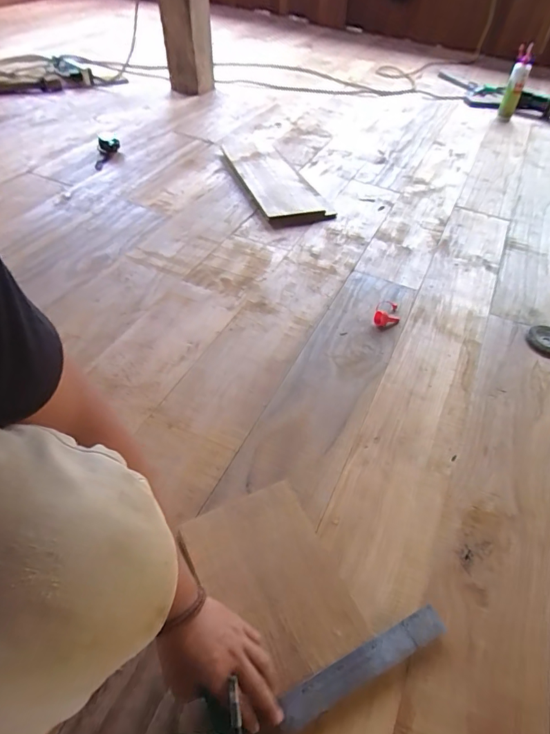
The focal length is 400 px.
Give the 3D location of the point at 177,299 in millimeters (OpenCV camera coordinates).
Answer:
(-220, -147, 974)

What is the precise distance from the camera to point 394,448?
0.683 metres

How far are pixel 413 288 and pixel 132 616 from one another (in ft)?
3.265

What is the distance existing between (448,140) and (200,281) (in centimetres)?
150.9

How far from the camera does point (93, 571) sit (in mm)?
193

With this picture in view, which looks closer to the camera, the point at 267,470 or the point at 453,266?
the point at 267,470

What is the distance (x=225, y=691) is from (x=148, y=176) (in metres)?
1.456

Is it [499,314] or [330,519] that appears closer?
[330,519]

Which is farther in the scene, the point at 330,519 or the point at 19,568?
the point at 330,519

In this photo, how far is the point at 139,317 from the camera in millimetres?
903

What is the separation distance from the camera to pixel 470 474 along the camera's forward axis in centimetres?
64.9

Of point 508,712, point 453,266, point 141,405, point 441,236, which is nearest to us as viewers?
point 508,712

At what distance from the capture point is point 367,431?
705mm

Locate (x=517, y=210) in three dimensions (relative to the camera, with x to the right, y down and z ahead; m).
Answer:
(0.848, -0.530, 1.444)

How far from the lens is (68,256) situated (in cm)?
109.6

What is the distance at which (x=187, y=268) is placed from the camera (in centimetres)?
104.1

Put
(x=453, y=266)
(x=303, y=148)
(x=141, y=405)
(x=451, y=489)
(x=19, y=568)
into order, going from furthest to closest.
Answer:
1. (x=303, y=148)
2. (x=453, y=266)
3. (x=141, y=405)
4. (x=451, y=489)
5. (x=19, y=568)

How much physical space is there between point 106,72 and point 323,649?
2.437m

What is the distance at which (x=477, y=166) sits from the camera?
1.719 m

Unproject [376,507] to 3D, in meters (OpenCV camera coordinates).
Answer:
(0.162, 0.225, 0.605)

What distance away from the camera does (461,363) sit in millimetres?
862

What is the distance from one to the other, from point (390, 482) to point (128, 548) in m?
0.513

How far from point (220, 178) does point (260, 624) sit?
1.336m
